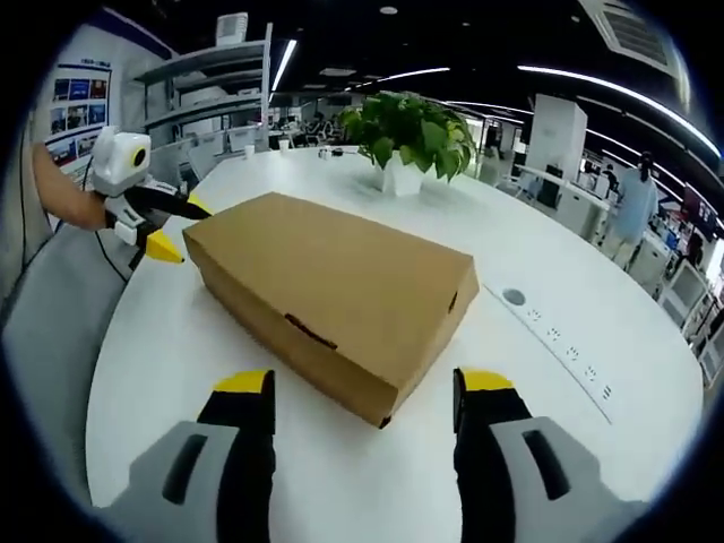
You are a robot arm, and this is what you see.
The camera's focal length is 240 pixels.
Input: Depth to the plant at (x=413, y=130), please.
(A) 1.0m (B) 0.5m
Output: B
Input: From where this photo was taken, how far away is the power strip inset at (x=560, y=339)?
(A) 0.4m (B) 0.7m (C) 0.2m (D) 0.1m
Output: C
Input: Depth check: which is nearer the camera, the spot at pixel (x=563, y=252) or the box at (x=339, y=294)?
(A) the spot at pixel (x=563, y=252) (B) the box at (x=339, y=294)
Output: B
